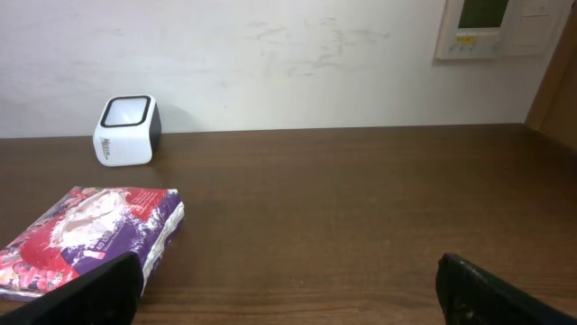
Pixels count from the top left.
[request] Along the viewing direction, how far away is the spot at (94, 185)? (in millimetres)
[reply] Around 449 millimetres.
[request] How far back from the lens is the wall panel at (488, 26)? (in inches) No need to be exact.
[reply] Roughly 22 inches.
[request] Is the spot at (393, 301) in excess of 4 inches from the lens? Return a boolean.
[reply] true
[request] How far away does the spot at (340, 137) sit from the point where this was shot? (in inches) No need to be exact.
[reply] 23 inches from the camera.
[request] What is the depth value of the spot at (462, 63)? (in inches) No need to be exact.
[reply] The spot at (462, 63) sits about 23 inches away.
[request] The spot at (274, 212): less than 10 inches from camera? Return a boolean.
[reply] false
